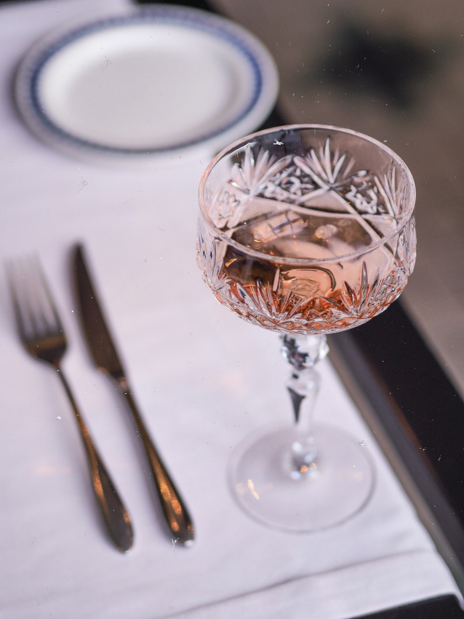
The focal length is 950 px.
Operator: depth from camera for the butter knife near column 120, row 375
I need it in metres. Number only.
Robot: 0.479
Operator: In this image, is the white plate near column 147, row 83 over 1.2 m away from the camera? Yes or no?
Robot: No.
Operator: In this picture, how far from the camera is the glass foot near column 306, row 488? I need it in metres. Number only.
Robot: 0.470
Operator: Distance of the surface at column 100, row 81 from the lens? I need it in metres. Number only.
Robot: 0.595
